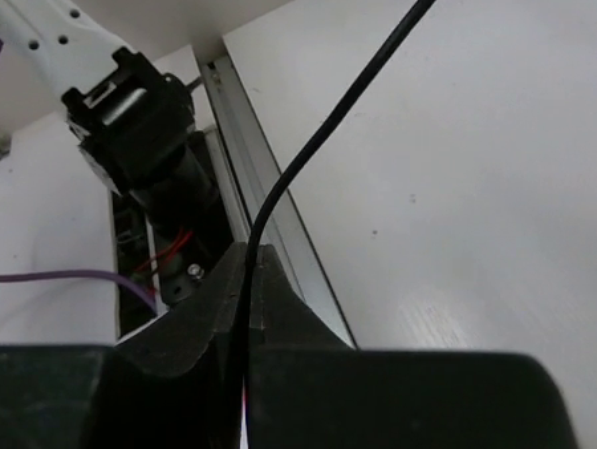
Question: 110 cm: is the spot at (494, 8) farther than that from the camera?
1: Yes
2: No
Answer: 2

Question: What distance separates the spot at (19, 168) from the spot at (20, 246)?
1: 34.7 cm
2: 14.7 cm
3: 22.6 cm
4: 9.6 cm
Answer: 2

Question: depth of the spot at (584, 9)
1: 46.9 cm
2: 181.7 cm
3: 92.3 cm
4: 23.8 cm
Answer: 1

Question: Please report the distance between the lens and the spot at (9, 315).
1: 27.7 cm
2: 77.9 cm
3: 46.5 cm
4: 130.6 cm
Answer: 3

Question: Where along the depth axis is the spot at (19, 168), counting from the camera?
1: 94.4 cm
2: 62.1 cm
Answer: 2

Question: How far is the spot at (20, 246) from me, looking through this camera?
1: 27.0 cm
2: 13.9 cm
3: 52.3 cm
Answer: 3

